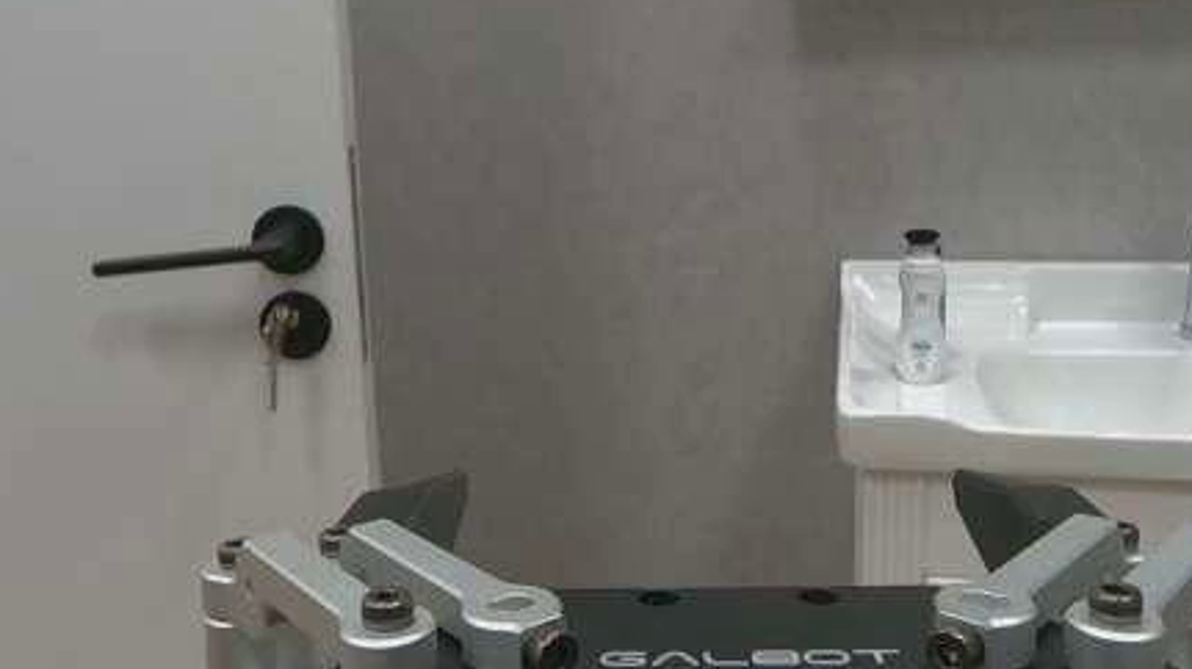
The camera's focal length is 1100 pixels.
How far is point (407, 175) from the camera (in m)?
1.353
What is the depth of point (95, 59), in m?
0.797
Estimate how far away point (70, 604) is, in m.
0.886
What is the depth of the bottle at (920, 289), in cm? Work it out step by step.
Actual span ≈ 14.6 cm
Opposite edges: (920, 230), (920, 382)
Apparent span = 382 − 230 = 152 px
Depth = focal length × actual span ÷ apparent span = 1100 × 14.6 ÷ 152 = 105.7 cm
